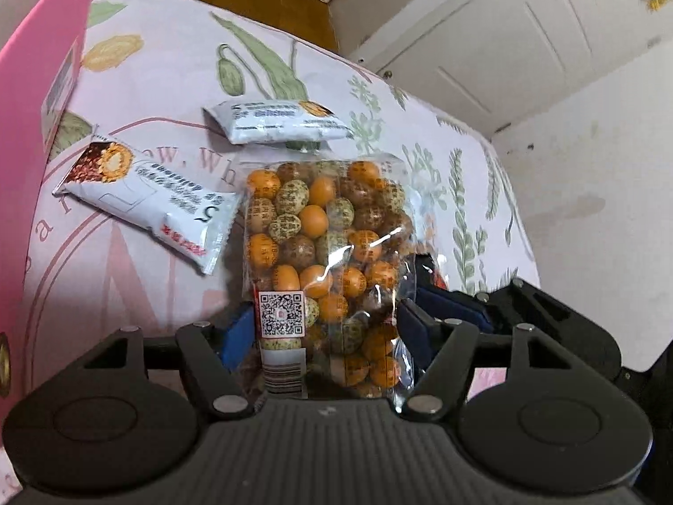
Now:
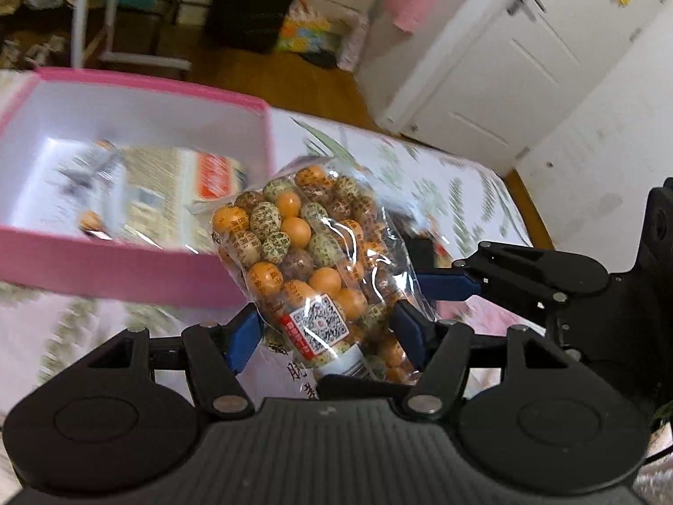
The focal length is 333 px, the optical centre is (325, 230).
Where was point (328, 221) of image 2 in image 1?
moved
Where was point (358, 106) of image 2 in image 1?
[329, 41]
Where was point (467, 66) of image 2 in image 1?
[466, 18]
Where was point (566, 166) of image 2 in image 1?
[549, 153]
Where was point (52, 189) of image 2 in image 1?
out of view
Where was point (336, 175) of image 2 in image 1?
moved
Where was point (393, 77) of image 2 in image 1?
[375, 13]
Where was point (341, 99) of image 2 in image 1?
[308, 29]
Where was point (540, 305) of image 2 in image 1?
moved
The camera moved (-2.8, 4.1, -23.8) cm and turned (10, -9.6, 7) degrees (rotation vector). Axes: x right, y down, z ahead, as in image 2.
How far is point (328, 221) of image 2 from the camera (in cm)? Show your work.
Match in image 1: it moved, so can't triangulate
Depth by eye ≈ 16.2 cm
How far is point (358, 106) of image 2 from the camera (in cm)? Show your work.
Match in image 1: (329, 41)
Lens distortion: too large to triangulate
Depth by eye ≈ 155.4 cm
